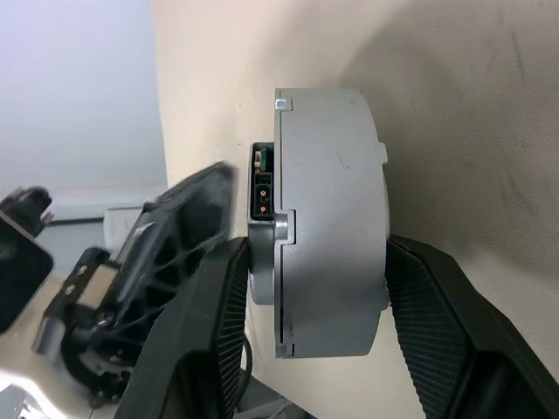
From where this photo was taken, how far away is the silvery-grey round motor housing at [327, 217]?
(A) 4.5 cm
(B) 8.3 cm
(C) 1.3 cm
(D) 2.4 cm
B
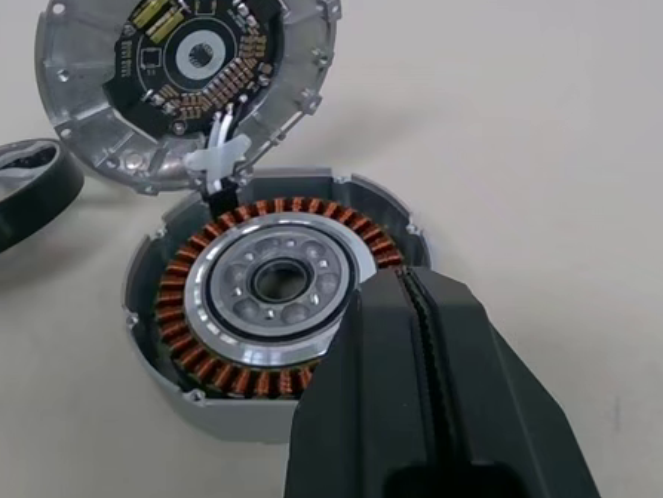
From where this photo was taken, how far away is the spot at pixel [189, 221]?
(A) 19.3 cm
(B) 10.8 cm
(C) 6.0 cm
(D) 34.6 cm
A
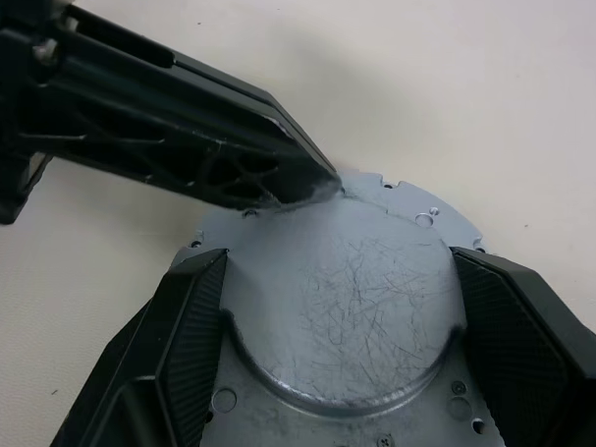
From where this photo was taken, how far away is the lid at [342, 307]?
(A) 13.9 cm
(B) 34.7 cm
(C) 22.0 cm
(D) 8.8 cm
D
